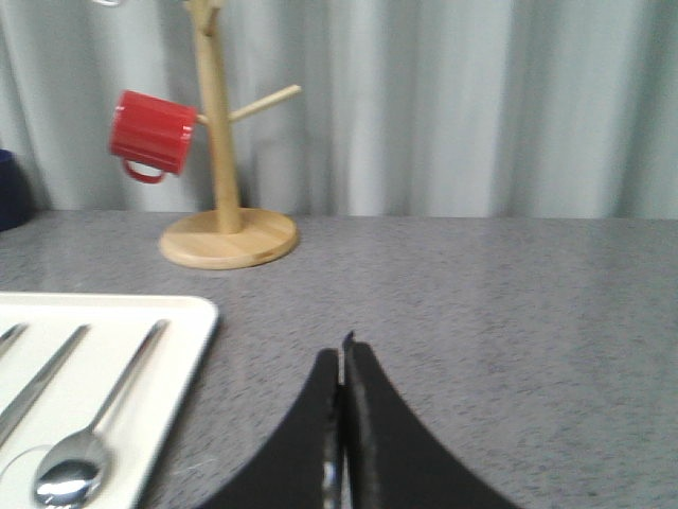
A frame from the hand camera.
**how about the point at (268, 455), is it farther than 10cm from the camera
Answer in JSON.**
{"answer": false}

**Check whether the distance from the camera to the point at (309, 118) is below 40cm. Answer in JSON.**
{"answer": false}

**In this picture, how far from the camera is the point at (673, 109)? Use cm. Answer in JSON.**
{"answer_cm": 60.0}

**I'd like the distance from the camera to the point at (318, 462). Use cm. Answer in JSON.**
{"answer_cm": 7.1}

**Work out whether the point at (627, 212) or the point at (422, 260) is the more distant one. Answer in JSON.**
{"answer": "point at (627, 212)"}

